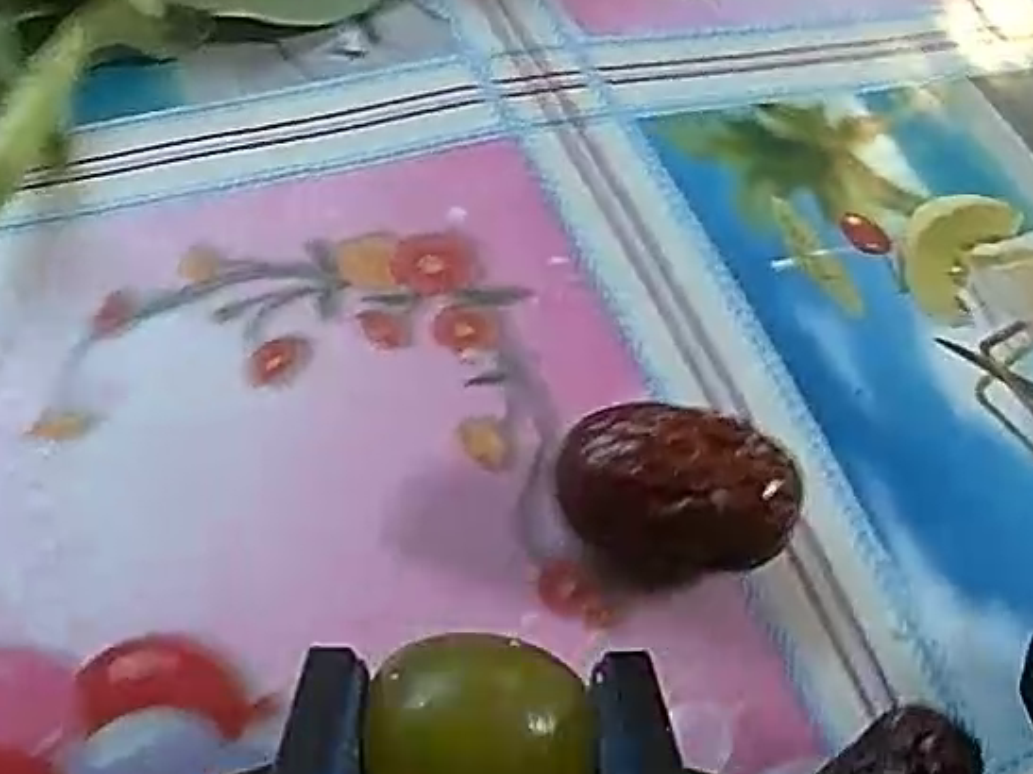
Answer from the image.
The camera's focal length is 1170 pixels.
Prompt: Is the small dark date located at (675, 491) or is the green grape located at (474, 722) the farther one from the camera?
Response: the small dark date

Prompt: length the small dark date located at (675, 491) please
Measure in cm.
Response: 3.0 cm

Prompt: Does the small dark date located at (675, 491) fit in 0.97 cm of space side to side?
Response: no

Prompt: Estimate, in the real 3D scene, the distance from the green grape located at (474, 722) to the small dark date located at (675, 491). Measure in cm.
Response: 4.3 cm

